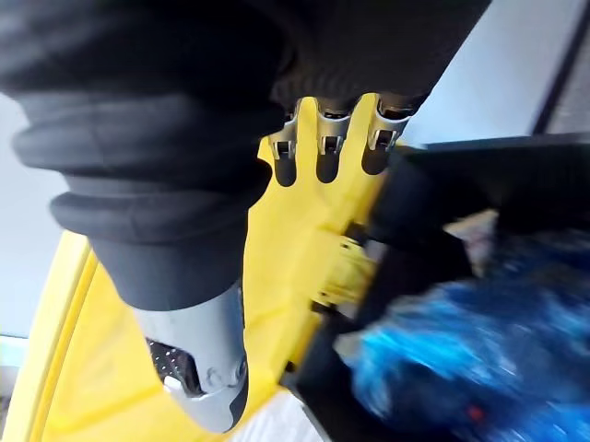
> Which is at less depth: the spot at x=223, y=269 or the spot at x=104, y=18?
The spot at x=104, y=18
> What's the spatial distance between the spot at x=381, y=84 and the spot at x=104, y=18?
Around 6.5cm
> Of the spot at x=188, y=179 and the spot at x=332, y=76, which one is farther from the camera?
The spot at x=332, y=76
